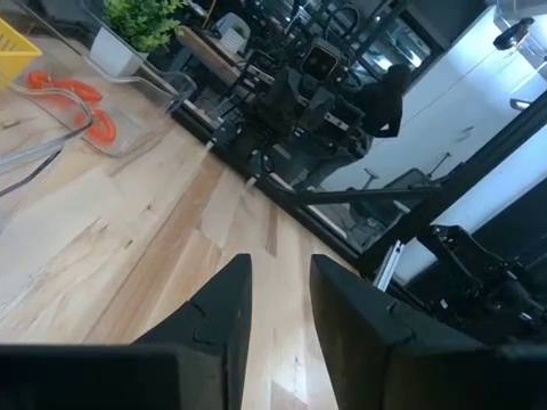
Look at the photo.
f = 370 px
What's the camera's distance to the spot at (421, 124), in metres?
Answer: 4.155
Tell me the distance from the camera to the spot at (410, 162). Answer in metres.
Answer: 4.205
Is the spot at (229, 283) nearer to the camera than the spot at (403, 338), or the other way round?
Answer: spot at (403, 338)
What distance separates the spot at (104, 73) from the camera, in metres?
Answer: 0.626
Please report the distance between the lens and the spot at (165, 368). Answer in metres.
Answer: 0.035
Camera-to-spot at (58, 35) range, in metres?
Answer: 0.605
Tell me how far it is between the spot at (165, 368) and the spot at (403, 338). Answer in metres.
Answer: 0.042
